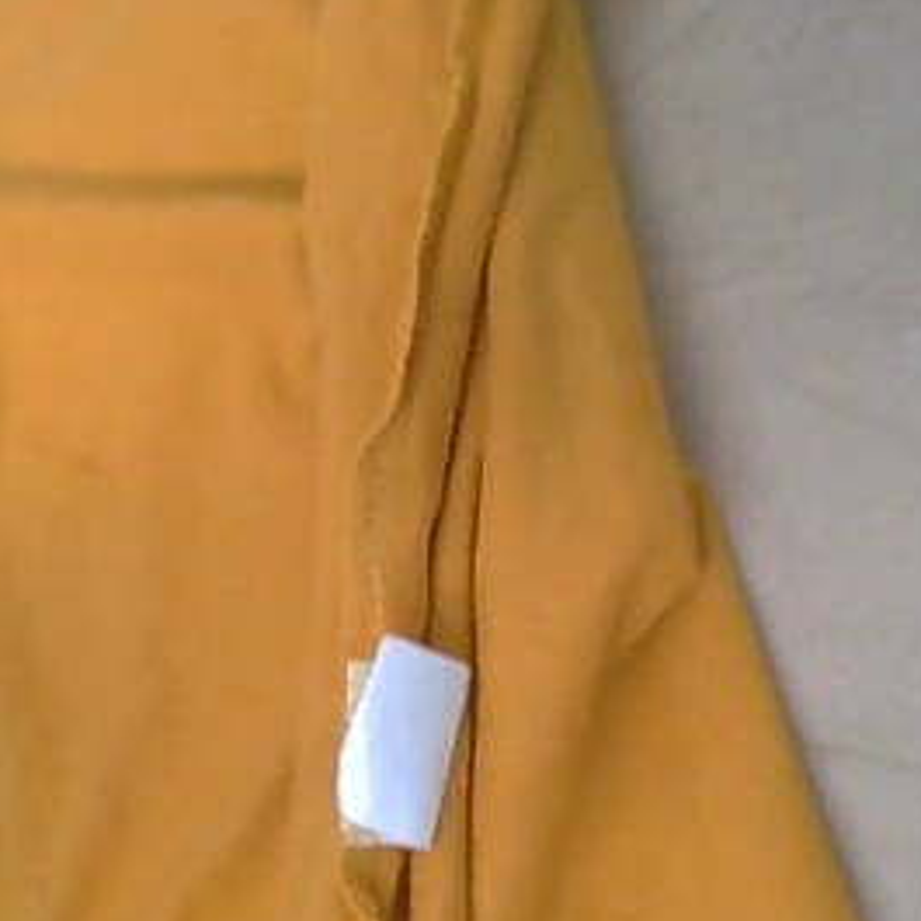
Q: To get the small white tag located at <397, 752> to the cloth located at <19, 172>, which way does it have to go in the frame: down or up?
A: Up.
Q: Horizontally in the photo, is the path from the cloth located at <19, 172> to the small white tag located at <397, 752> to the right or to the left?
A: Right.
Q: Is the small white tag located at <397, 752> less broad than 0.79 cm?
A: No.
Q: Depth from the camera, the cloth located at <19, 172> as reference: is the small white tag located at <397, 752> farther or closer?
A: Closer.
